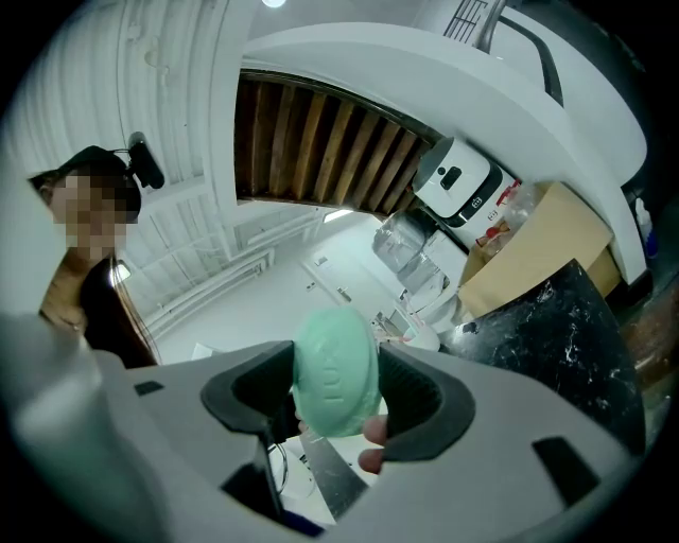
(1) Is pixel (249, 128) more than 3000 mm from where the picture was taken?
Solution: No
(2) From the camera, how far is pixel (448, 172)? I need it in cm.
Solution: 81.9 cm
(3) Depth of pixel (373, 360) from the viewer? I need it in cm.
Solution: 8.6 cm
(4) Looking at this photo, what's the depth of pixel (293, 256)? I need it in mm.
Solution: 3010 mm
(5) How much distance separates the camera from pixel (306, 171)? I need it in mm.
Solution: 1577 mm
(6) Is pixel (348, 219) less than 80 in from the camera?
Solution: No
